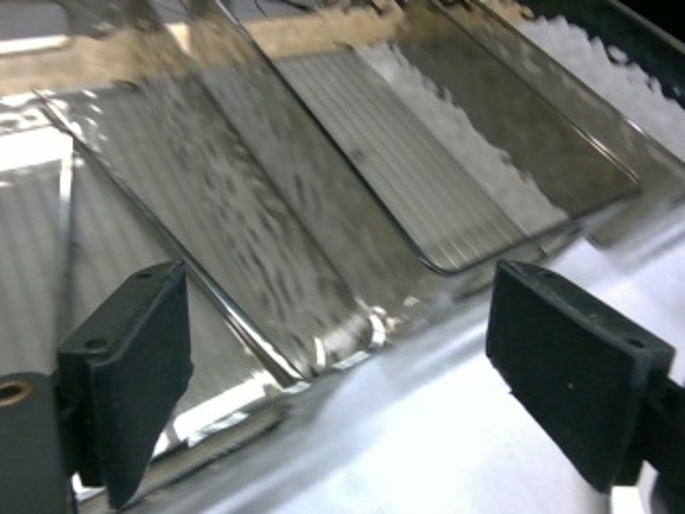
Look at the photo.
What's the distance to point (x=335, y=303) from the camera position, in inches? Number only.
6.9
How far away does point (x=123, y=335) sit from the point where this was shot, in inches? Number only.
2.7
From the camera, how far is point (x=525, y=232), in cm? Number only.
32.0
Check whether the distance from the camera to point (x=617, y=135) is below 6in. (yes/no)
no
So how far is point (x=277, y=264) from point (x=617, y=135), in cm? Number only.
23.2
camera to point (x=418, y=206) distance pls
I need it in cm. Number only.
31.0
